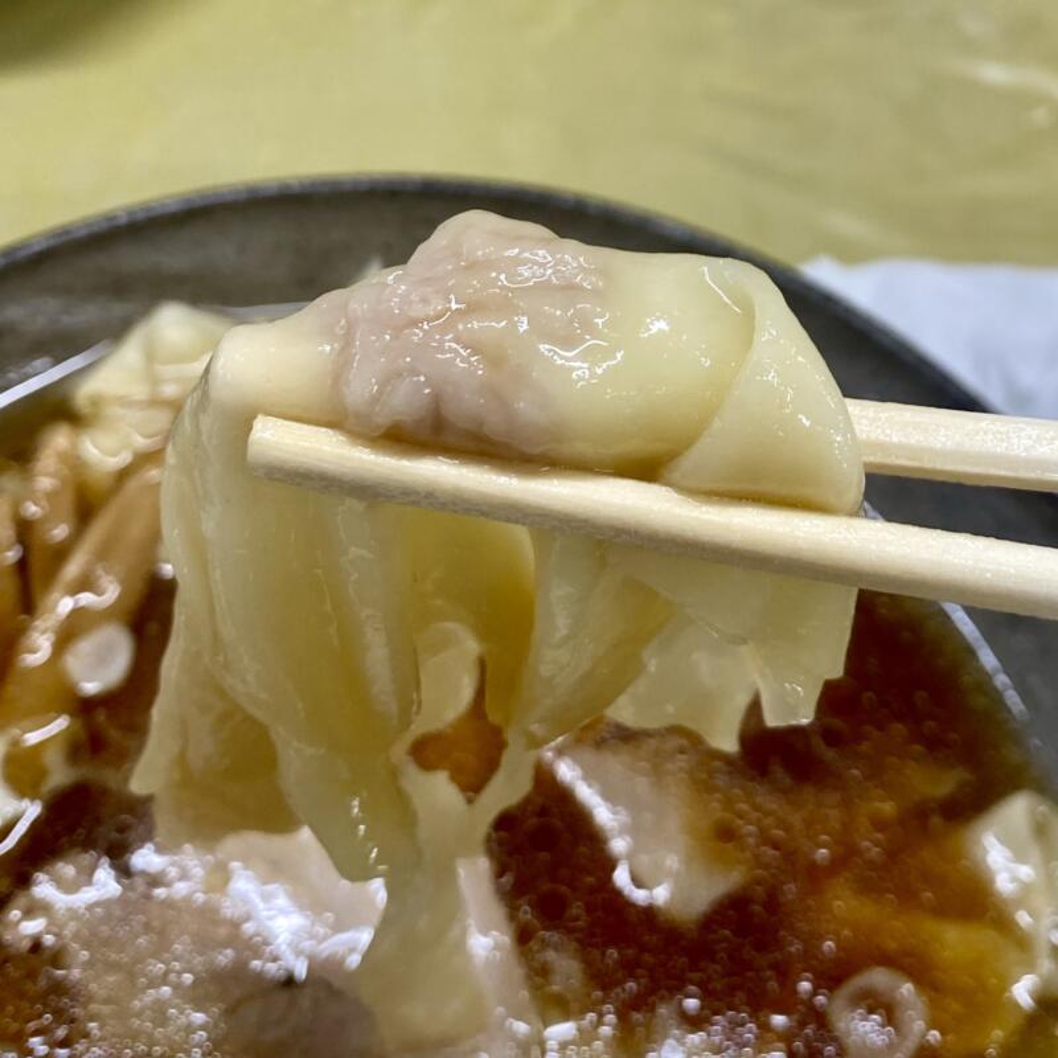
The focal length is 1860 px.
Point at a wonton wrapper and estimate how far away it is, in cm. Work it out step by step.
Pixel: (479, 591)
Edges: (221, 829), (750, 267)
Size in pixels = sqrt((750 - 221)**2 + (829 - 267)**2) = 772 px
Real size ~ 7.8 cm
Depth = focal length * real size / size in pixels = 1860 * 7.8 / 772 = 18.8 cm
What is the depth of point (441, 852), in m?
0.216
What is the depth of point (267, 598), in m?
0.191
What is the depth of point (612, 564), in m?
0.182
